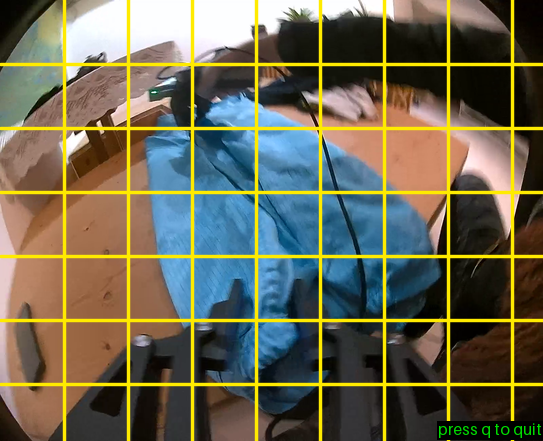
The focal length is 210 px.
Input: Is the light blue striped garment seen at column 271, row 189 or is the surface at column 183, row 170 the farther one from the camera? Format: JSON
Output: {"answer": "surface at column 183, row 170"}
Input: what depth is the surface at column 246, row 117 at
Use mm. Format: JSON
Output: {"answer_mm": 430}
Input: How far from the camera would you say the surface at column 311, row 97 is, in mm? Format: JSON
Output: {"answer_mm": 504}
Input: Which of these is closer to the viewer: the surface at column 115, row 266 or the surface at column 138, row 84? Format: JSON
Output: {"answer": "surface at column 115, row 266"}
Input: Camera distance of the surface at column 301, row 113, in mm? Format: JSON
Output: {"answer_mm": 513}
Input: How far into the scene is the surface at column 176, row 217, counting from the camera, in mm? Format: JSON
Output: {"answer_mm": 255}
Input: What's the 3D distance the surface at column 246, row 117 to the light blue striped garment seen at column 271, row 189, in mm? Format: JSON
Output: {"answer_mm": 277}
